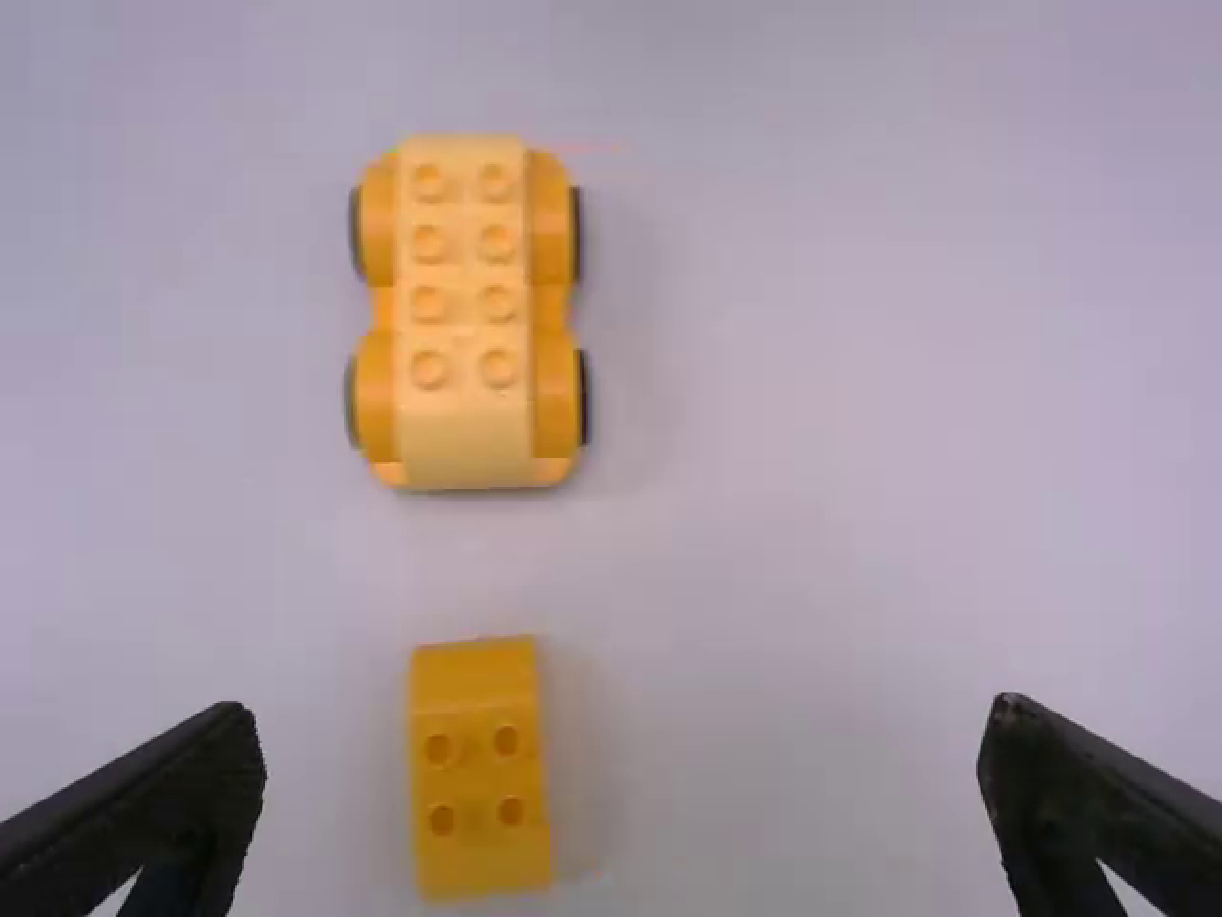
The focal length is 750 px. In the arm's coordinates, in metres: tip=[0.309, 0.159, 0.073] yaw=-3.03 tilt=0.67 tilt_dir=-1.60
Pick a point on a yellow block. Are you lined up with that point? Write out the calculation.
Yellow block: at (482, 831)
Going straight down, the gripper lands at: (577, 680)
Error right in the picture ≈ -0.024 m
Error up in the picture ≈ -0.032 m
Picture right, in the arm's axes = (cos(yaw), sin(yaw)) = (cos(-3.03), sin(-3.03)) = (-0.994, -0.111)
Picture up, in the arm's axes = (-sin(yaw), cos(yaw)) = (0.111, -0.994)
Move = error right · picture right + error up · picture up = -0.024 · (-0.994, -0.111) + (-0.032) · (0.111, -0.994) = (0.020, 0.034) m
Goal = tip + move = (0.309, 0.159) + (0.020, 0.034) = (0.329, 0.193) m
Length of the move = √(0.020² + 0.034²) = 0.039 m
Lined up (within 0.02 m)? 0.039 ≥ 0.02, so no
